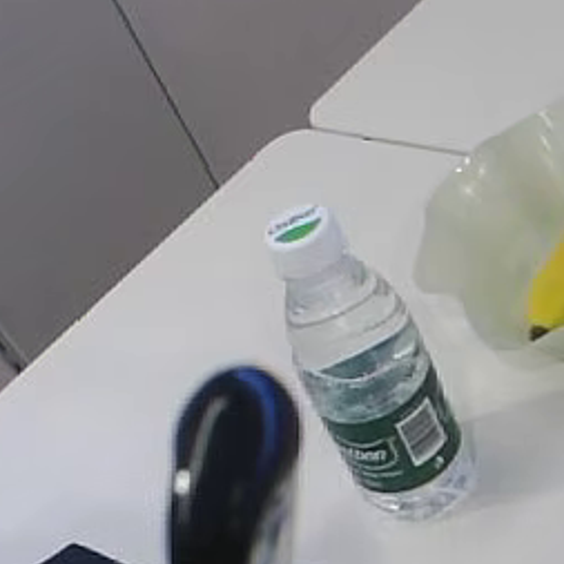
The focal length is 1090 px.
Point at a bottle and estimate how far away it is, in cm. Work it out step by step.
Location: (362, 360)
Opposite edges: (306, 390), (418, 336)
Span in the image = sqrt((418 - 306)^2 + (390 - 336)^2) = 124 px
Actual span: about 5.8 cm
Distance = focal length * actual span / span in the image = 1090 * 5.8 / 124 = 51.0 cm
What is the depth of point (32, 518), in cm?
70.6
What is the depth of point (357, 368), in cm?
49.8
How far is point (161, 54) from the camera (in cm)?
148.0
